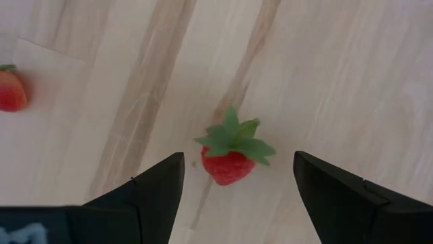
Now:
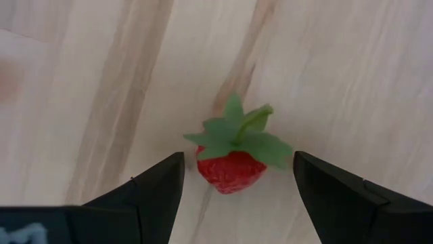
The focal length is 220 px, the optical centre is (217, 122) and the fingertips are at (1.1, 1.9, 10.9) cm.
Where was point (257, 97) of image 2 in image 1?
[250, 108]
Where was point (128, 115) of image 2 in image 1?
[146, 120]
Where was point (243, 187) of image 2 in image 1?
[237, 180]
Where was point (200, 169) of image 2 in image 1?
[204, 164]
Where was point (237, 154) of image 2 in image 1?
[233, 154]
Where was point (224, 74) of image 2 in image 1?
[224, 90]
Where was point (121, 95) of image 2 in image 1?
[141, 104]
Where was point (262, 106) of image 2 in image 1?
[252, 119]
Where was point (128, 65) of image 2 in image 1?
[147, 80]
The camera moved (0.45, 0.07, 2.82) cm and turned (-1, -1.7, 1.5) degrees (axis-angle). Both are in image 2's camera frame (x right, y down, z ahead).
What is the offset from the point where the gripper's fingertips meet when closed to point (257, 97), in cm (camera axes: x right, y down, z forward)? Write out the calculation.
Same point in image 1: (250, 108)
Lens distortion: small
Without the rotation = (250, 108) rotated by (1, 1.7, -1.5) degrees = (256, 103)
Disparity in y = 103 − 97 = 6 px, too small to triangulate
Depth ≈ 11.1 cm
Right of the camera = (x − centre x) × depth ÷ focal length = (257 − 217) × 11.1 ÷ 220 = 2.0 cm
Down from the camera = (y − centre y) × depth ÷ focal length = (97 − 122) × 11.1 ÷ 220 = -1.3 cm
Offset = (right, down, depth) − fingertips = (2.0, -1.3, 11.1) − (1.1, 1.9, 10.9) = (0.9, -3.2, 0.2) cm
Would closing now pinch that exact spot? no
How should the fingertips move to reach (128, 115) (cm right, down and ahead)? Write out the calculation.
Same point in image 1: (146, 120)
Lens distortion: small
Without the rotation = (146, 120) rotated by (1, 1.7, -1.5) degrees = (153, 118)
Disparity in x = 153 − 128 = 25 px
Pixels from centre = 153 − 217 = -64 px
Depth = (focal length × move right − pixels from centre × move ahead) ÷ disparity = (220 × 0.45 − (-64) × 2.82) ÷ 25 = (99 − (-180.48)) ÷ 25 = 279.48 ÷ 25 = 11.2 cm
Right of the camera = (x − centre x) × depth ÷ focal length = (128 − 217) × 11.2 ÷ 220 = -4.5 cm
Down from the camera = (y − centre y) × depth ÷ focal length = (115 − 122) × 11.2 ÷ 220 = -0.4 cm
Offset = (right, down, depth) − fingertips = (-4.5, -0.4, 11.2) − (1.1, 1.9, 10.9) = (-5.6, -2.3, 0.3) cm
Would closing now pinch that exact spot? no
